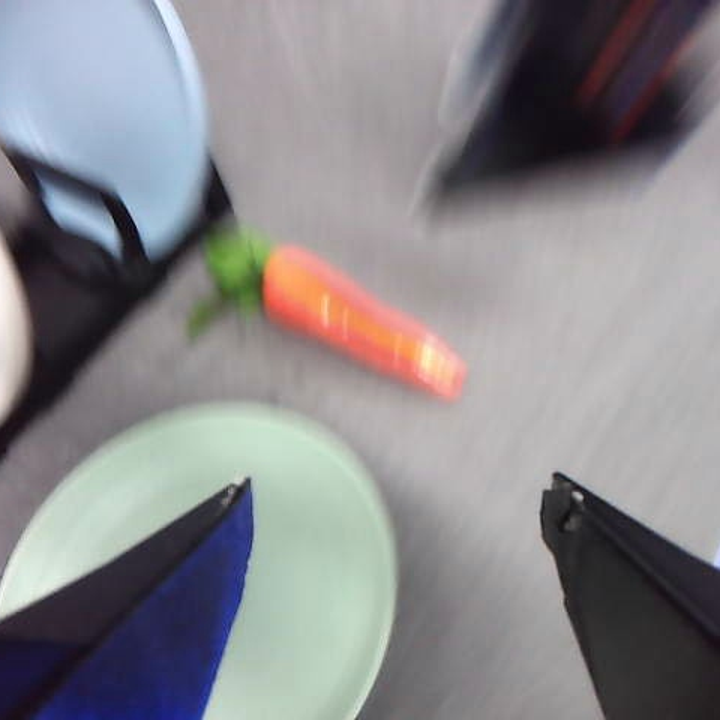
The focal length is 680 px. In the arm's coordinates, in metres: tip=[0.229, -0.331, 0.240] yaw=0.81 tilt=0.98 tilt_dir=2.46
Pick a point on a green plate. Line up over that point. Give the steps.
Green plate: at (315, 618)
Spot straight below the gripper: (460, 707)
Gap right in the picture ≈ -0.070 m
Gap up in the picture ≈ 0.040 m
Picture right, in the arm's axes = (cos(yaw), sin(yaw)) = (cos(0.81), sin(0.81)) = (0.689, 0.724)
Picture up, in the arm's axes = (-sin(yaw), cos(yaw)) = (-0.724, 0.689)
Move = gap right × picture right + gap up × picture up = -0.070 × (0.689, 0.724) + 0.040 × (-0.724, 0.689) = (-0.077, -0.023) m
Target = tip + move = (0.229, -0.331) + (-0.077, -0.023) = (0.152, -0.354) m
Distance to move = √((-0.077)² + (-0.023)²) = 0.080 m
Lined up before moving (within 0.02 m)? 0.080 ≥ 0.02, so no
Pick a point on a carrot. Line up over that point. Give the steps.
Carrot: at (302, 293)
Spot straight below the gripper: (460, 707)
Gap right in the picture ≈ -0.082 m
Gap up in the picture ≈ 0.221 m
Picture right, in the arm's axes = (cos(yaw), sin(yaw)) = (cos(0.81), sin(0.81)) = (0.689, 0.724)
Picture up, in the arm's axes = (-sin(yaw), cos(yaw)) = (-0.724, 0.689)
Move = gap right × picture right + gap up × picture up = -0.082 × (0.689, 0.724) + 0.221 × (-0.724, 0.689) = (-0.217, 0.093) m
Target = tip + move = (0.229, -0.331) + (-0.217, 0.093) = (0.012, -0.238) m
Distance to move = √((-0.217)² + 0.093²) = 0.236 m
Lined up before moving (within 0.02 m)? 0.236 ≥ 0.02, so no
